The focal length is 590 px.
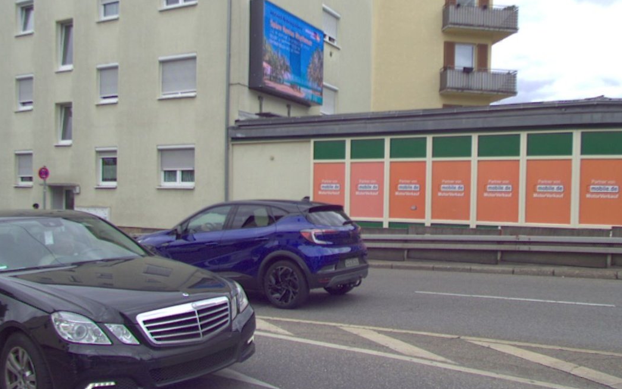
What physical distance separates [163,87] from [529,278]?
1346cm

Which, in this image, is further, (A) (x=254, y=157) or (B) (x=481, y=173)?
(A) (x=254, y=157)

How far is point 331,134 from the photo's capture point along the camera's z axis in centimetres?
1663

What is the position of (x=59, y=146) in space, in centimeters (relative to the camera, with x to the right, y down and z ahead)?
(-940, -173, 2224)

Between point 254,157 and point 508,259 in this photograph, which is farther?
point 254,157

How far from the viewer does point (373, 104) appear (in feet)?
90.8

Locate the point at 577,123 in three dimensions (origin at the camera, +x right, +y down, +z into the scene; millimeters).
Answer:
(6150, -1581, 13740)

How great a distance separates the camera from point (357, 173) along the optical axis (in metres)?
16.4

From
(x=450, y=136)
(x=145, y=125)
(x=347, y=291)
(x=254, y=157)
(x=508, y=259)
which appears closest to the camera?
(x=347, y=291)

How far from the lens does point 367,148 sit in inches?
643

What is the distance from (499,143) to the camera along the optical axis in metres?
14.6

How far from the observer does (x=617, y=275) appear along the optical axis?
1108 cm

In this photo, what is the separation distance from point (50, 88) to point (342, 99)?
37.5 ft

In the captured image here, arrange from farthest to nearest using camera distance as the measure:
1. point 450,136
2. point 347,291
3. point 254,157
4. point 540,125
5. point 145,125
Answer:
point 145,125
point 254,157
point 450,136
point 540,125
point 347,291

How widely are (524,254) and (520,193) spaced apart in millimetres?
2376

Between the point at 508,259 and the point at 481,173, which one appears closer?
the point at 508,259

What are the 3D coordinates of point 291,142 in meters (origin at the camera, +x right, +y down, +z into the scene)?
(-0.57, -1.48, 17.49)

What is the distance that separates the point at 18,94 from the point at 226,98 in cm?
1042

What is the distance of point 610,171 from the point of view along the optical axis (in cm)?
1359

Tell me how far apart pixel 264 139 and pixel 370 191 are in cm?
377

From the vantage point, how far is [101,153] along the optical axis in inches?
841

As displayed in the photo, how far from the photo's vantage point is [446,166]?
50.0ft

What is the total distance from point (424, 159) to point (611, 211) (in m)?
4.53
